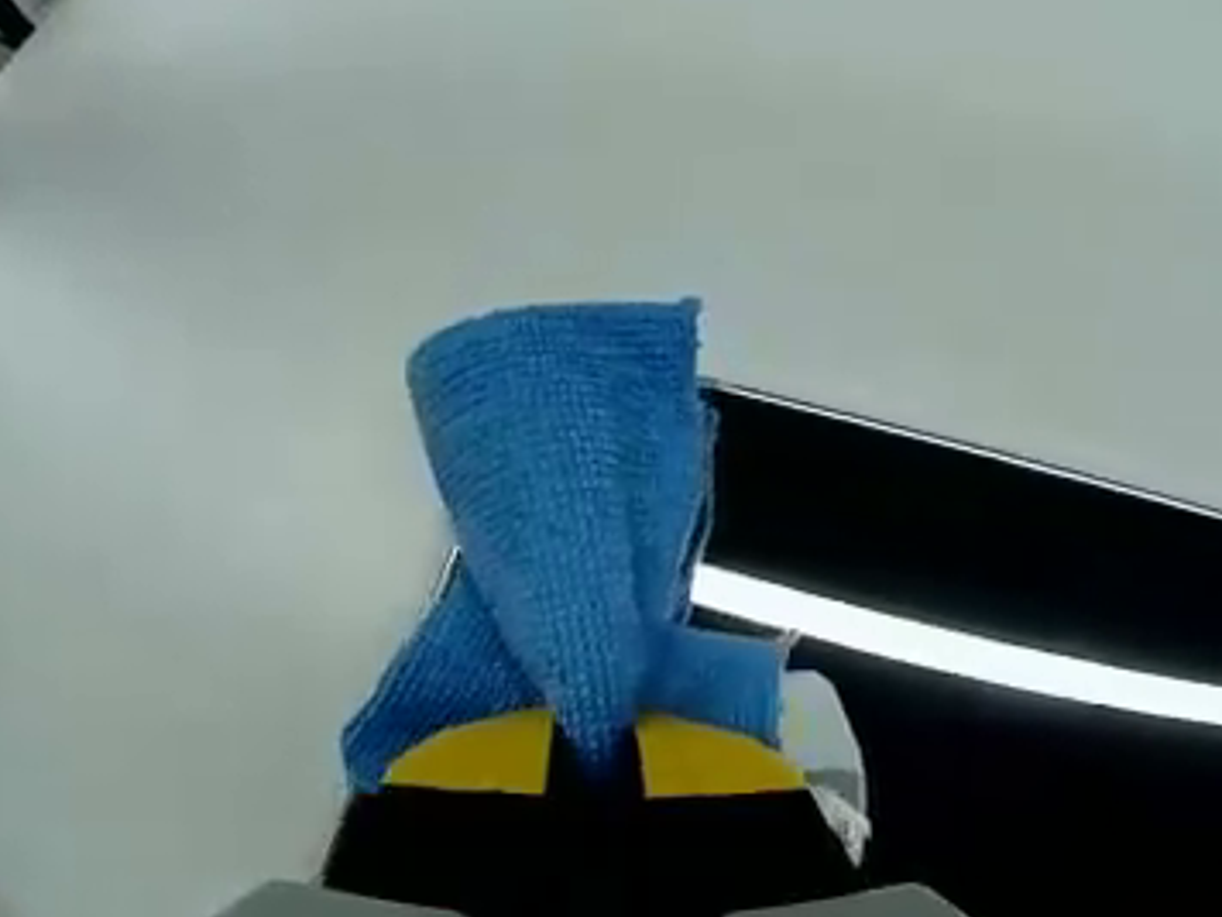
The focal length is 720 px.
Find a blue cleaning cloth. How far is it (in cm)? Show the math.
Location: (564, 417)
Edges: (525, 311), (563, 732)
Apparent size = sqrt((563 - 525)**2 + (732 - 311)**2) = 423 px
Real size ~ 6.7 cm
Depth = focal length * real size / apparent size = 720 * 6.7 / 423 = 11.4 cm
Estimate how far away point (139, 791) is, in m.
0.150
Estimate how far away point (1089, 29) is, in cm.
17.8
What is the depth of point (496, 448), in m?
0.113
